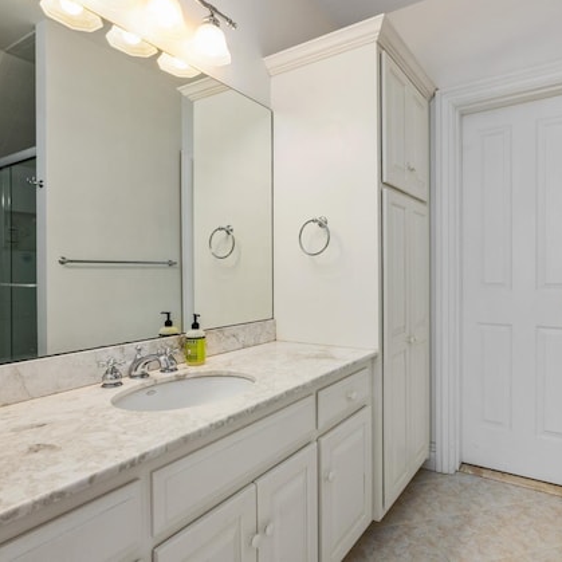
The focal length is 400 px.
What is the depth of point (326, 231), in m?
1.80
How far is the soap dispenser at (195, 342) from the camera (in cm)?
143.6
